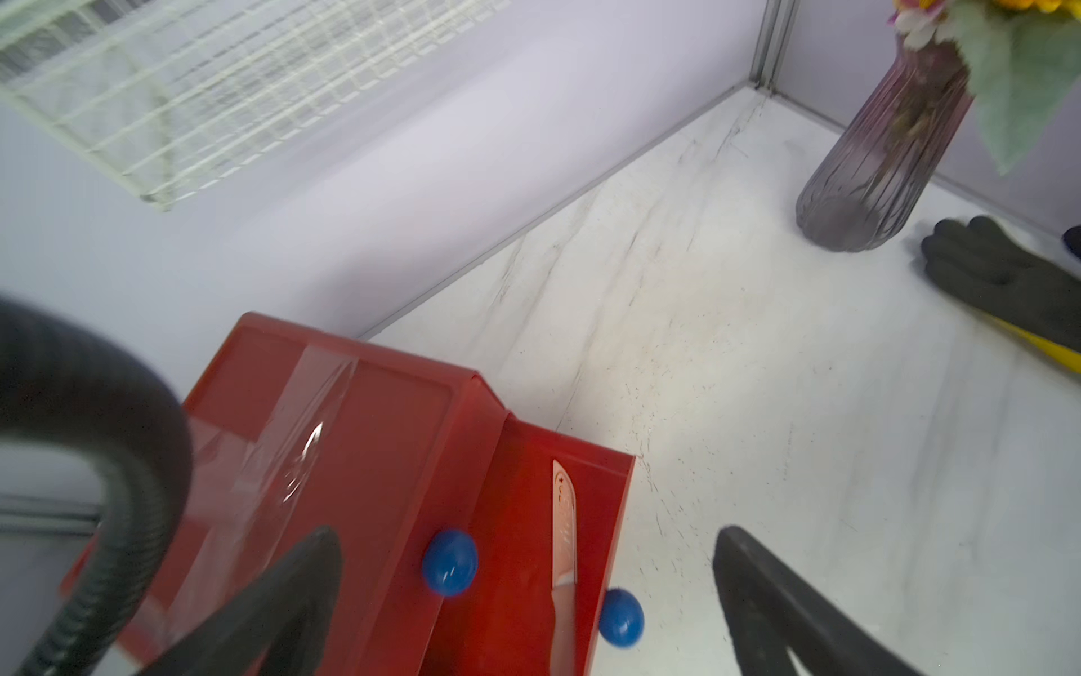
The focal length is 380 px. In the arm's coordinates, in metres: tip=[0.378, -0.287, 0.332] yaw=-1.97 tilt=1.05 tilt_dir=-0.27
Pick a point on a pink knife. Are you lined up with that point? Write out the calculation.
Pink knife: at (564, 505)
Where the gripper would land if it went straight down: (595, 573)
Gap right in the image ≈ -0.017 m
Gap up in the image ≈ 0.037 m
Image right, in the arm's axes = (cos(yaw), sin(yaw)) = (cos(-1.97), sin(-1.97)) = (-0.389, -0.921)
Image up, in the arm's axes = (-sin(yaw), cos(yaw)) = (0.921, -0.389)
Move = gap right * image right + gap up * image up = -0.017 * (-0.389, -0.921) + 0.037 * (0.921, -0.389) = (0.041, 0.001) m
Target = tip + move = (0.378, -0.287) + (0.041, 0.001) = (0.419, -0.286) m
Length of the move = sqrt(0.041^2 + 0.001^2) = 0.041 m
Lined up (within 0.02 m)? 0.041 >= 0.02, so no
